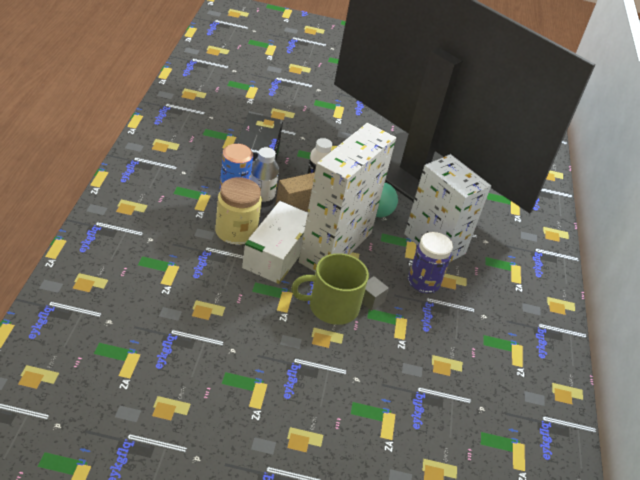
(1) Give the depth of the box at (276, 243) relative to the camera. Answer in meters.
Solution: About 1.37 metres.
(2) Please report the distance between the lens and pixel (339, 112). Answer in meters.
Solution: Approximately 1.80 metres.
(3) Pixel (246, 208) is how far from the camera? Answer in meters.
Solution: About 1.39 metres from the camera.
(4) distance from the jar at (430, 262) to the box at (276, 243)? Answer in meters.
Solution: About 0.26 metres.
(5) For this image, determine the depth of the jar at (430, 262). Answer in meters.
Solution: I'd estimate 1.37 metres.
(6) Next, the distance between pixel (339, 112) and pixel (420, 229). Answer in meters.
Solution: About 0.43 metres apart.
